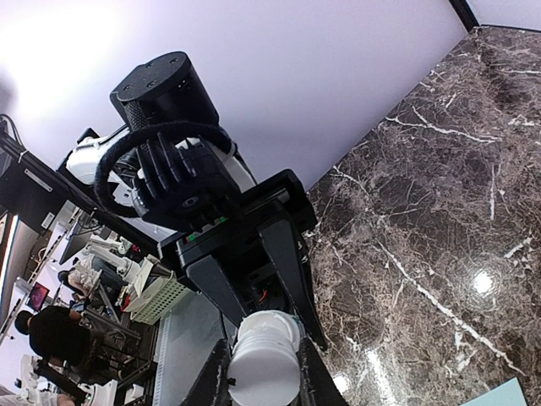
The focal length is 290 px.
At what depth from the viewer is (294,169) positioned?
67.1 cm

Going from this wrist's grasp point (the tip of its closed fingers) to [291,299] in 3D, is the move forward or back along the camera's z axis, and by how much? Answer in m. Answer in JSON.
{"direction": "forward", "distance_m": 0.057}

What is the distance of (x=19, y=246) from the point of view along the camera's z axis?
11.050 feet

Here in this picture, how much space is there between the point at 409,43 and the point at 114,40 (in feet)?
2.127

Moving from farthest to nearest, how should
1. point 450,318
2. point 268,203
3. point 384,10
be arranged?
point 384,10 → point 450,318 → point 268,203

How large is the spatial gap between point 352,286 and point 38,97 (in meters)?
0.767

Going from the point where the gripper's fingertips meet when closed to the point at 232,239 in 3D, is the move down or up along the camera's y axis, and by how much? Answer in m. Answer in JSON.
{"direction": "up", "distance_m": 0.031}

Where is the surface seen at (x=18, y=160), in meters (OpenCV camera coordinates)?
(-0.630, -0.112, 0.557)

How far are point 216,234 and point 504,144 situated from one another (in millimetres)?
404

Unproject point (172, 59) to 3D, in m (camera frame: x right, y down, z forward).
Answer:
(-0.063, -0.102, 0.181)

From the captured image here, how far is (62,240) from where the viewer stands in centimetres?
344.2

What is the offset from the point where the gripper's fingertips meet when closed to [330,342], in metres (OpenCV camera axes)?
(0.094, 0.143, 0.274)

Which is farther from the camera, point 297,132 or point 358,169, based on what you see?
point 297,132

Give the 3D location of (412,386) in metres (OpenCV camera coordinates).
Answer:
(0.052, 0.063, 0.078)

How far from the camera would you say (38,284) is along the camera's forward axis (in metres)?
2.573

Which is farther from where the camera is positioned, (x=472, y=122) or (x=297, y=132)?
(x=297, y=132)

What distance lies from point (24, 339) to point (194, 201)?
3.237m

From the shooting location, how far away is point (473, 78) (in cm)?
41.0

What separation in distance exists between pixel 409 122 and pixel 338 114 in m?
0.165

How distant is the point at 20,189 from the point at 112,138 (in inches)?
24.80

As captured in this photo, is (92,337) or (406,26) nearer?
(406,26)

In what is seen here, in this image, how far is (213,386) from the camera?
2.50 inches

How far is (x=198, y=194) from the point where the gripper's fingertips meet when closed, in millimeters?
62

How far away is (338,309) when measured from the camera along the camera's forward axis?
0.393 m

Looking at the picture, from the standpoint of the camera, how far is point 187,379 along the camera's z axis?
0.560 meters

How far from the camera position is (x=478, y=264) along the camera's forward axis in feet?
0.869

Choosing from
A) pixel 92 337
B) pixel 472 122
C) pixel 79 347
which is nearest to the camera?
pixel 472 122
